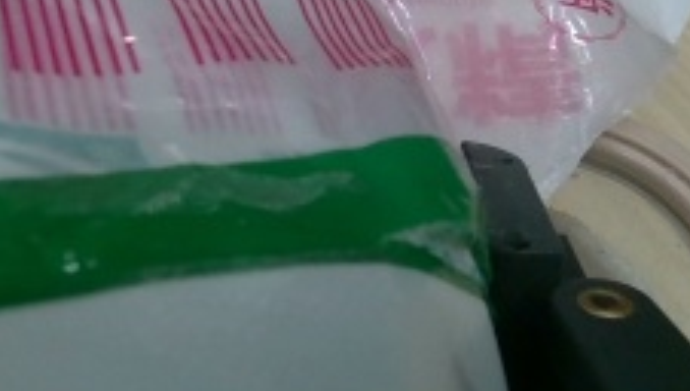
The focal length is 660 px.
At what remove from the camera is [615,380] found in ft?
0.195

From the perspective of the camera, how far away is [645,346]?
0.064 m

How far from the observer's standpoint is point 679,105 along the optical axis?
0.768ft

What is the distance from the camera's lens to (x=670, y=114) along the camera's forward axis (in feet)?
0.762

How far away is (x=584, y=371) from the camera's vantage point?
2.46 inches

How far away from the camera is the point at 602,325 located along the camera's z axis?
68 mm
